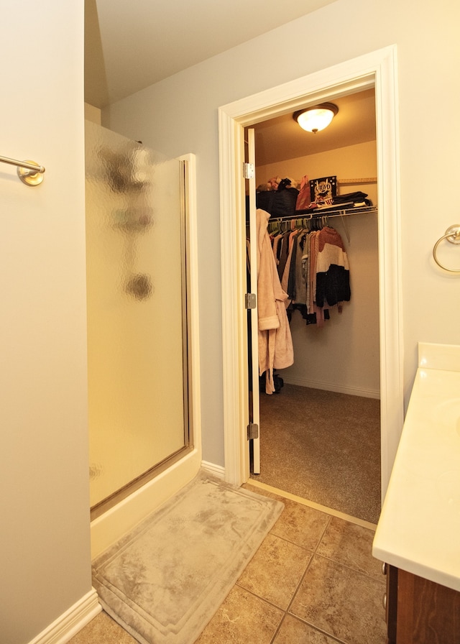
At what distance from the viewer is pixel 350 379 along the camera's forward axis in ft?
11.2

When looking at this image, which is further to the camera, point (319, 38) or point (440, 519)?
point (319, 38)

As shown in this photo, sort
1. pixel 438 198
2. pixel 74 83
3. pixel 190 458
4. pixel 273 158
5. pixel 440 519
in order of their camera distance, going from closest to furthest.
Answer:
pixel 440 519 < pixel 74 83 < pixel 438 198 < pixel 190 458 < pixel 273 158

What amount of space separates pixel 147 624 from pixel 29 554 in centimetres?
48

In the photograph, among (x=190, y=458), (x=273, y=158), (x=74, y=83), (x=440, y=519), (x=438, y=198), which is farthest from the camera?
(x=273, y=158)

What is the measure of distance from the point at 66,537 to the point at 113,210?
1.29m

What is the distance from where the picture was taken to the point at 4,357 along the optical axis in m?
0.92

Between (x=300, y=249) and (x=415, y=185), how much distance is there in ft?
5.88

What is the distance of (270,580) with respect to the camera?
1300 mm

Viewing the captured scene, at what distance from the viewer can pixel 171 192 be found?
1.84m

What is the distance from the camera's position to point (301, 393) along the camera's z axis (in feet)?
11.4

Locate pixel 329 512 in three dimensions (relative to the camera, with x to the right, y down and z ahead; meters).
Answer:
(0.51, 0.97, 1.69)

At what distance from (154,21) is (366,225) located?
238 centimetres

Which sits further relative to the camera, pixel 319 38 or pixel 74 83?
pixel 319 38

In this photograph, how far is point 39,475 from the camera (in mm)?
1010

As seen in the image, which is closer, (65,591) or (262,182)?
(65,591)

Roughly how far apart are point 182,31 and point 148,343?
1546 millimetres

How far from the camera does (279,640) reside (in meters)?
1.07

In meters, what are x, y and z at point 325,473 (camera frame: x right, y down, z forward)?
(0.58, 0.92, 2.03)

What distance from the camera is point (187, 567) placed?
135 centimetres

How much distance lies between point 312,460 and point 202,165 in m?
1.95

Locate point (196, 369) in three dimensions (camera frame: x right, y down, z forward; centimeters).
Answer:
(-20, 29, 200)

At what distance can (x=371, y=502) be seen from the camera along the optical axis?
5.76 feet
